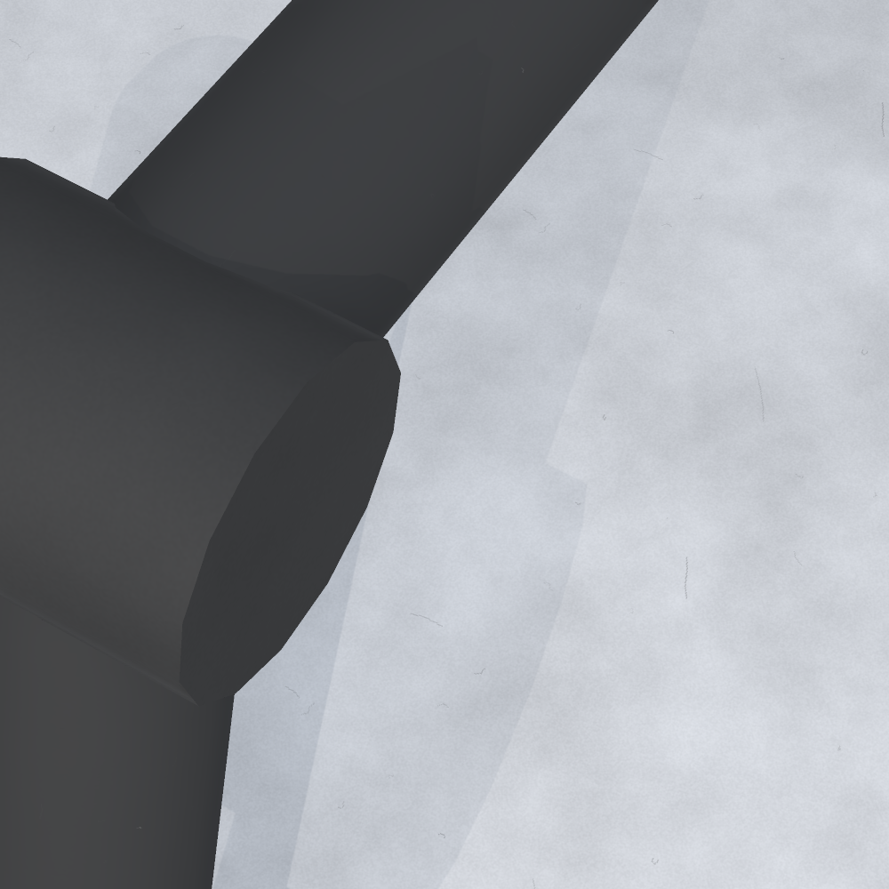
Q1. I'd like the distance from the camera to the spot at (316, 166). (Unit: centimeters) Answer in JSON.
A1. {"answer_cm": 44}

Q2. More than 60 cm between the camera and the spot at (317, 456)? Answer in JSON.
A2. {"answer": false}

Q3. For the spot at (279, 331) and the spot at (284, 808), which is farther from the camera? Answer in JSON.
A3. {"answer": "spot at (284, 808)"}

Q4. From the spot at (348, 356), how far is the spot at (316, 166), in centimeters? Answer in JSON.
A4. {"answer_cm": 4}

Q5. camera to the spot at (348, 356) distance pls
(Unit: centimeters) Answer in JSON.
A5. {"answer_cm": 42}

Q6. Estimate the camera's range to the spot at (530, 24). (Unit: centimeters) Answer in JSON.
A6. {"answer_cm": 47}

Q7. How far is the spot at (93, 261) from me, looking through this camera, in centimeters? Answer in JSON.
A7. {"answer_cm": 42}

